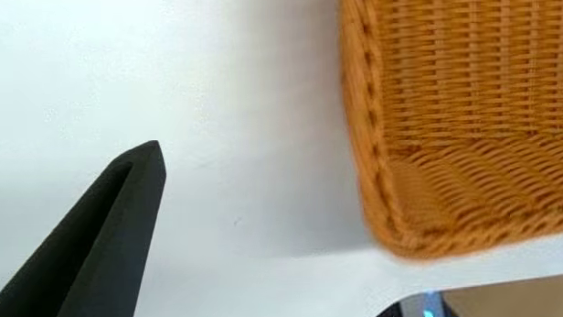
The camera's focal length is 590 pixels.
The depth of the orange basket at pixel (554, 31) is 0.363 m.
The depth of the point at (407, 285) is 0.371 m.
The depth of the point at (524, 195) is 0.302 m.
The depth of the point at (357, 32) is 0.249 m.
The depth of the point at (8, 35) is 0.296 m.
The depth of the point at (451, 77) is 0.351 m.
